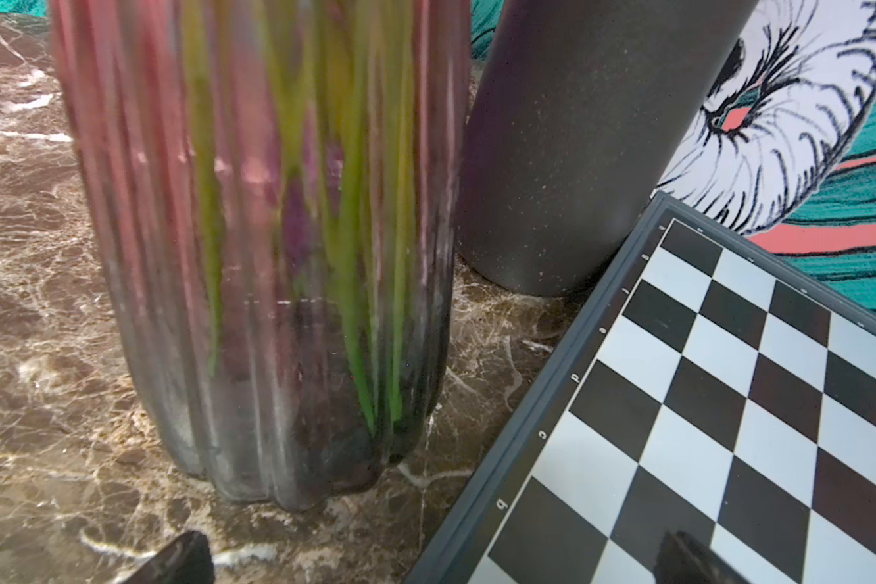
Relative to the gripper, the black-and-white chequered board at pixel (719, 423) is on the right.
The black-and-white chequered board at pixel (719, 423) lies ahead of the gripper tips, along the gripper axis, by 0.067 metres.
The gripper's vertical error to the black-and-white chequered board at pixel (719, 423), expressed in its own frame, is 0.025 metres down.
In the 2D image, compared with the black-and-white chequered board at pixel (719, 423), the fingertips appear lower.
